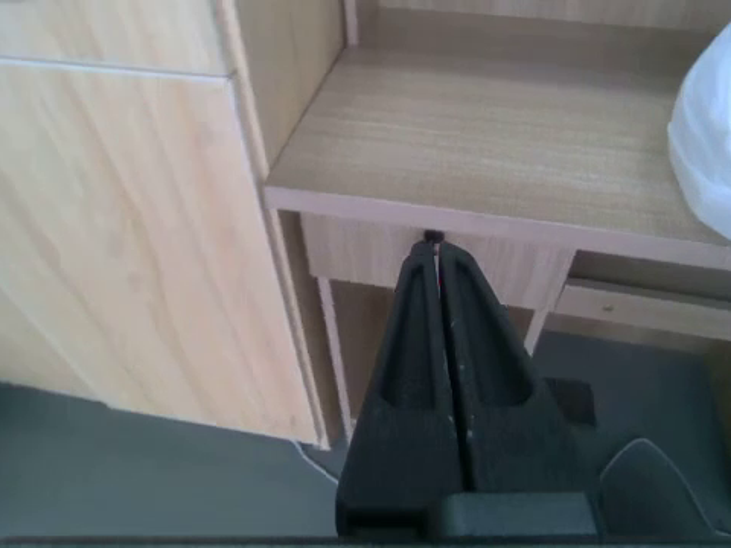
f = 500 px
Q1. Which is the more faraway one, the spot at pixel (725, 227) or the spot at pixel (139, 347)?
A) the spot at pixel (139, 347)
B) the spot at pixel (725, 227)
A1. A)

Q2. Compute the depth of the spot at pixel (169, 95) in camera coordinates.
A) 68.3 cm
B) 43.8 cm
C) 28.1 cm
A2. B)

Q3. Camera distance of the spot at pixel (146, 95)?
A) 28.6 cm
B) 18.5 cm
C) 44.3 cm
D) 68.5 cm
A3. C)

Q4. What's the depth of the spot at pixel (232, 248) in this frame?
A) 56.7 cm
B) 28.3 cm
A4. A)

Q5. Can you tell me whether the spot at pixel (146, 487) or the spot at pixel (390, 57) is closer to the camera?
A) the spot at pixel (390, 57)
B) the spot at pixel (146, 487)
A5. A)

